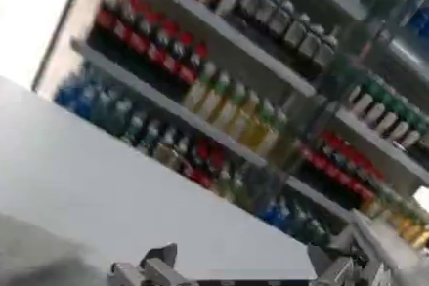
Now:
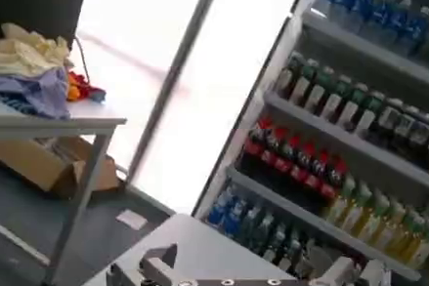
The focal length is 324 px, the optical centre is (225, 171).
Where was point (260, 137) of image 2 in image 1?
[113, 6]
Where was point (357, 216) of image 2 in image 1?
[214, 103]
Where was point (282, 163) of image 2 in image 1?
[139, 41]
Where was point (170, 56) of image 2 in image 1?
out of view
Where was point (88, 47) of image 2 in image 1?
out of view
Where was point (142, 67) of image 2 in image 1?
out of view
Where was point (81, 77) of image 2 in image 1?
out of view
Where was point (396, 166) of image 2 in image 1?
[253, 53]
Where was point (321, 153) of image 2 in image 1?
[183, 35]
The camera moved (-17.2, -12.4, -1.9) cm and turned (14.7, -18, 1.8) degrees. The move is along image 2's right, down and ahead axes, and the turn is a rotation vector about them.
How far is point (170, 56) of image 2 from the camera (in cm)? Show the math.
Match in image 1: out of view, so can't triangulate
Estimated depth ≈ 209.6 cm
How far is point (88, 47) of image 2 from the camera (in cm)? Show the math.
Match in image 1: out of view, so can't triangulate
Estimated depth ≈ 222.8 cm
